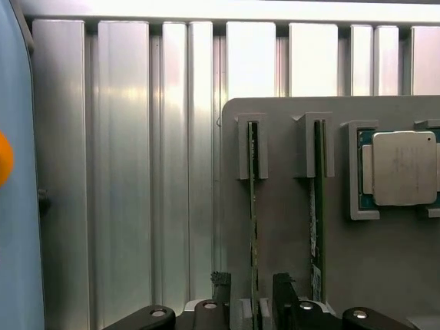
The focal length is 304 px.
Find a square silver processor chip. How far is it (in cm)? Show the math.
Pixel: (404, 168)
Edges: (404, 131), (404, 205)
Size in the image = 205 - 131 = 74 px
True size ≈ 4.3 cm
Distance = focal length · true size / size in the image = 304 · 4.3 / 74 = 17.7 cm
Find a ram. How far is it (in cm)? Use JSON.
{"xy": [254, 223], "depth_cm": 16.8}
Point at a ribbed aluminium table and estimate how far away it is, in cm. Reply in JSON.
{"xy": [133, 192], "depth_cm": 19.0}
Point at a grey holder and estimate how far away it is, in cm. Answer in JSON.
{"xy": [379, 253], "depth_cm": 18.9}
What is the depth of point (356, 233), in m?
0.187
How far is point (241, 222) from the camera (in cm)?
18.7
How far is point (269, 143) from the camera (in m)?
0.185
